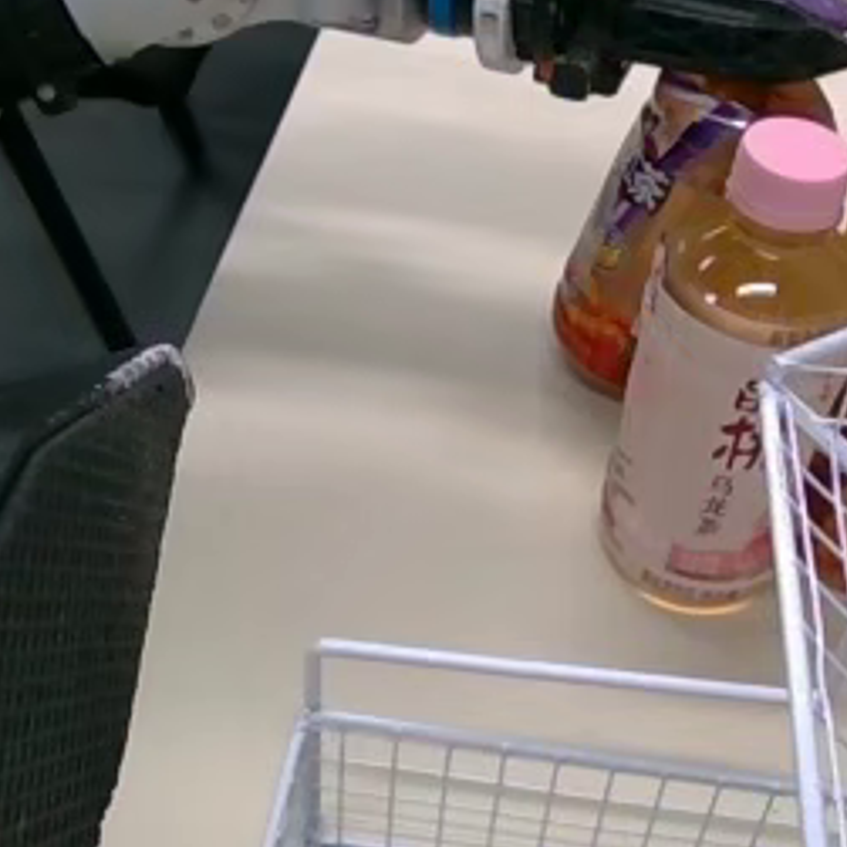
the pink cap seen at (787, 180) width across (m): 0.029
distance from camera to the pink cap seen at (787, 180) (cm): 34.6
